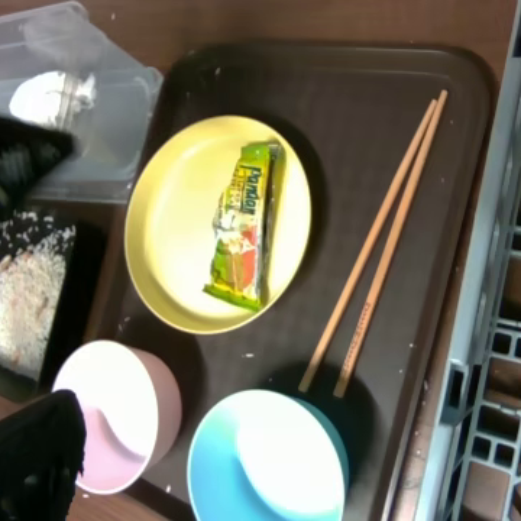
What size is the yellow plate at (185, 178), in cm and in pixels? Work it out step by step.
Physical size ≈ 18.7 cm
Edges: (168, 323), (267, 126)
Size in the image = √((267 − 168)² + (323 − 126)²) = 220 px
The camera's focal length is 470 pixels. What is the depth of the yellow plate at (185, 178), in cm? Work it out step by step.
Depth = focal length × physical size ÷ size in the image = 470 × 18.7 ÷ 220 = 40.0 cm
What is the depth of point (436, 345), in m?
0.33
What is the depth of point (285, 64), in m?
0.41
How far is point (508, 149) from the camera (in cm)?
23.5
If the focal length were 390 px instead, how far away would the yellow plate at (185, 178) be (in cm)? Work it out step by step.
Depth = focal length × physical size ÷ size in the image = 390 × 18.7 ÷ 220 = 33.1 cm
